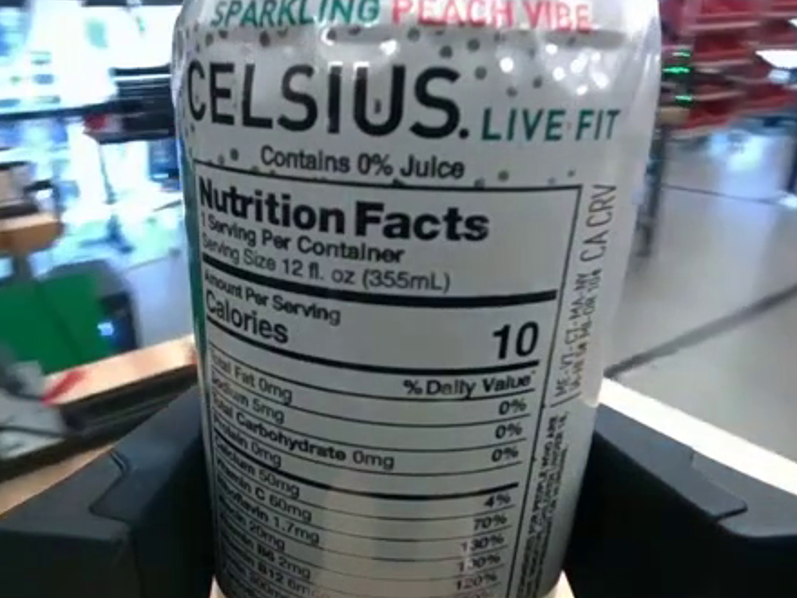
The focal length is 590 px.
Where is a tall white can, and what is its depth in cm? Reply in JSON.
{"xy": [417, 122], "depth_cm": 5.2}
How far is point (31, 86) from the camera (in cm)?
357.8
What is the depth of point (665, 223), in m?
4.040
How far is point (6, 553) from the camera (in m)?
0.042
